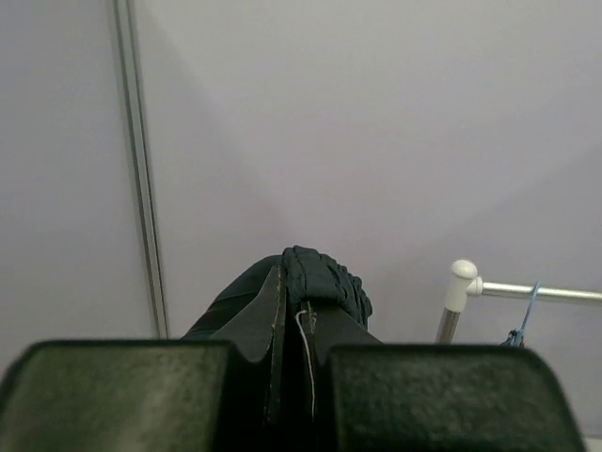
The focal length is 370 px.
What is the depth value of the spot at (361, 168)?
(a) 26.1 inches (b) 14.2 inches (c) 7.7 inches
(a) 26.1 inches
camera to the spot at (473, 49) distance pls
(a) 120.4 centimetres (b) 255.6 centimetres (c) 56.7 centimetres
(c) 56.7 centimetres
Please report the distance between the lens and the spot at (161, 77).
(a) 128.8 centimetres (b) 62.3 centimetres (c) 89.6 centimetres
(b) 62.3 centimetres
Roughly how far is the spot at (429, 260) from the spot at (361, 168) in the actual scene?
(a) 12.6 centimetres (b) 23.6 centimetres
(b) 23.6 centimetres
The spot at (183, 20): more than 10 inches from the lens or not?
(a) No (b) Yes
(b) Yes
